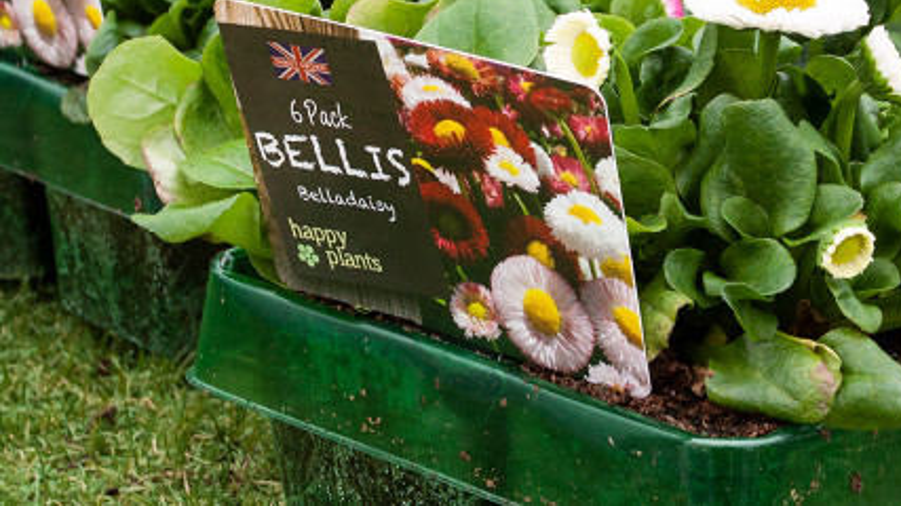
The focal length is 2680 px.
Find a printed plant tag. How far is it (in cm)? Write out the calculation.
Pixel: (439, 188)
Edge pixels: (216, 15), (642, 336)
Apparent span = √((642 - 216)² + (336 - 15)²) = 533 px
True span ≈ 12.3 cm
Depth = focal length × true span / apparent span = 2680 × 12.3 / 533 = 61.8 cm
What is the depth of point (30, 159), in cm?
80.6
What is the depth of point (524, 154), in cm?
59.8
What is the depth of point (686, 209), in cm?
64.2
